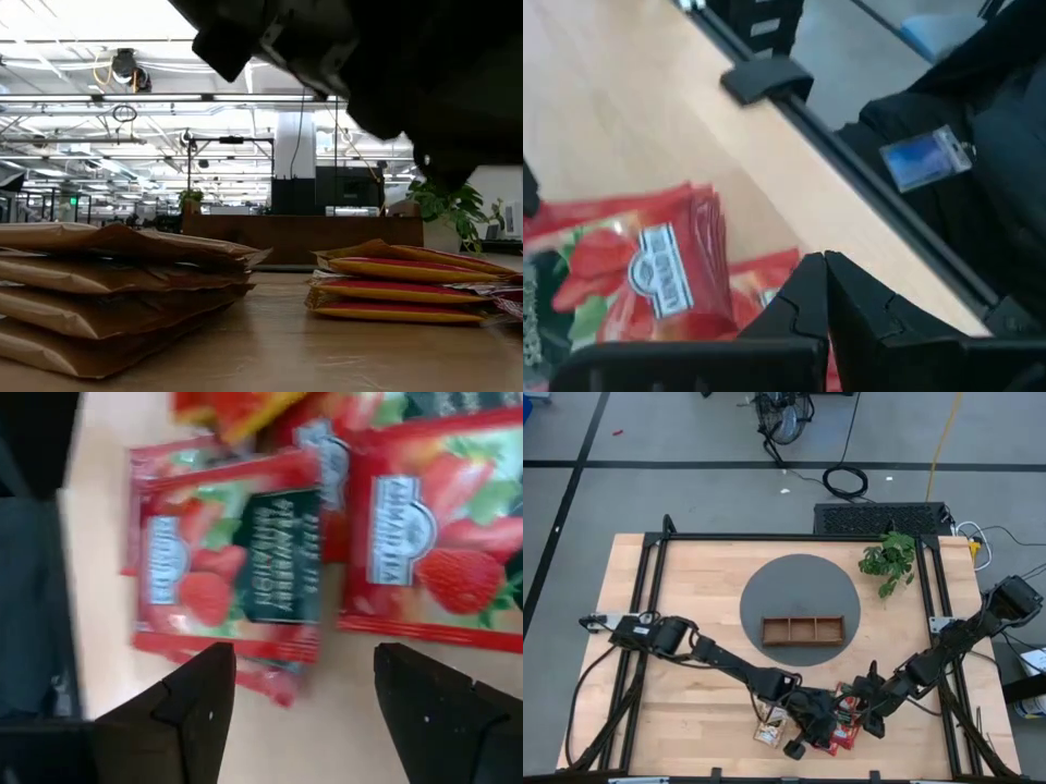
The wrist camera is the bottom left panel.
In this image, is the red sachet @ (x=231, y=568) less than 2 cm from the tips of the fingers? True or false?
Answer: False
